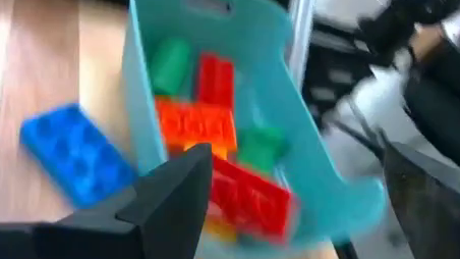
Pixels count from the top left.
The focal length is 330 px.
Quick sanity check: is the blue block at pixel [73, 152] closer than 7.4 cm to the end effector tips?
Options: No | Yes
No

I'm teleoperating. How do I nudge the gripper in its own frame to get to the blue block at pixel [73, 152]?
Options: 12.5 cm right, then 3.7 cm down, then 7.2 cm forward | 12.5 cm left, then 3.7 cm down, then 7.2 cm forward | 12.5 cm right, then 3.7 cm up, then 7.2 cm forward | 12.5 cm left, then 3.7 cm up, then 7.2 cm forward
12.5 cm left, then 3.7 cm down, then 7.2 cm forward

